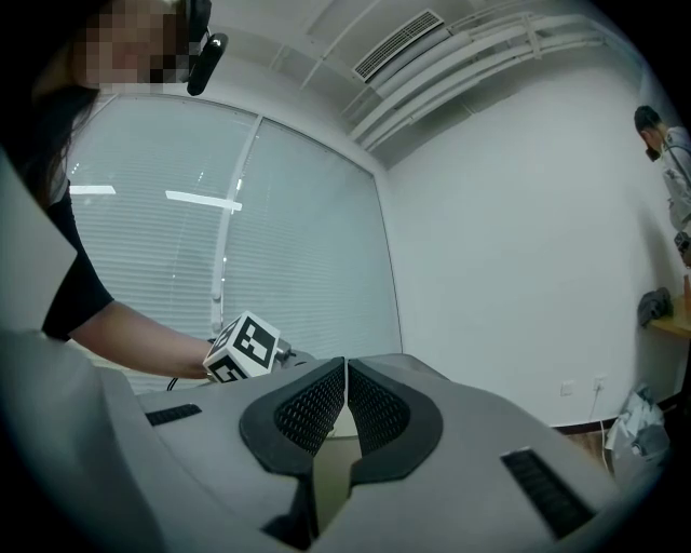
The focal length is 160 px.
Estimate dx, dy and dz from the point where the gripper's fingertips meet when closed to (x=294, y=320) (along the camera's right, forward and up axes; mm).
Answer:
(-225, 573, -144)

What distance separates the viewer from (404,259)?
1.319 m

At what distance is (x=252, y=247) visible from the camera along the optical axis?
627mm

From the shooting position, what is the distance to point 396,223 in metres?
1.431

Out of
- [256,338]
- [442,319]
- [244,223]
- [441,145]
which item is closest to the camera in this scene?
[256,338]

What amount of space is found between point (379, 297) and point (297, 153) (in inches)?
42.96

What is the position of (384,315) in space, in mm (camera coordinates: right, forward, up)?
(251, 1070, -276)

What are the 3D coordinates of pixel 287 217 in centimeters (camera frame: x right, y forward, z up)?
(-30.0, 76.7, 28.8)

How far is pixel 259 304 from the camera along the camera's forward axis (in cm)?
60.3

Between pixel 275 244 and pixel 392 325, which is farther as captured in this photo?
pixel 392 325

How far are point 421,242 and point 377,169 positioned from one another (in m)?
0.917

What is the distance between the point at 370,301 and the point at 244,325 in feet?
2.880

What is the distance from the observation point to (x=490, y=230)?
0.872 meters

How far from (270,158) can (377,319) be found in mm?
1158

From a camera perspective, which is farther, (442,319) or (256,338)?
(442,319)

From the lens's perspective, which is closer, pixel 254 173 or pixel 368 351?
pixel 254 173

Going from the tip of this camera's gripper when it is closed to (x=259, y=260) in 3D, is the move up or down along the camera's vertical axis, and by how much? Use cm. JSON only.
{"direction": "up", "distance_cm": 11.3}

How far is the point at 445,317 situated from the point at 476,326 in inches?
8.65

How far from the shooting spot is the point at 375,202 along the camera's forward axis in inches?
51.94

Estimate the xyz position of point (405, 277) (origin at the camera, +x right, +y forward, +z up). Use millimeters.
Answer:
(470, 1288, -16)

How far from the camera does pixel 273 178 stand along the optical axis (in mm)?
752

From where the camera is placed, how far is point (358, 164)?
129.8 centimetres

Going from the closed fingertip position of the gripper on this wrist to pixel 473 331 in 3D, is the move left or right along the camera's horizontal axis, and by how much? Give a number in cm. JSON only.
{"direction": "right", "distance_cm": 82.5}

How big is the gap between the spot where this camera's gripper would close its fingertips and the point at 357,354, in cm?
84.3

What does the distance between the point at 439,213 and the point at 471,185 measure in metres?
0.334

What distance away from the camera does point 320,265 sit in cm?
83.3

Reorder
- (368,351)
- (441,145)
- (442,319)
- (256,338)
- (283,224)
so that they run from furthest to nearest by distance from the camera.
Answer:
1. (441,145)
2. (442,319)
3. (368,351)
4. (283,224)
5. (256,338)
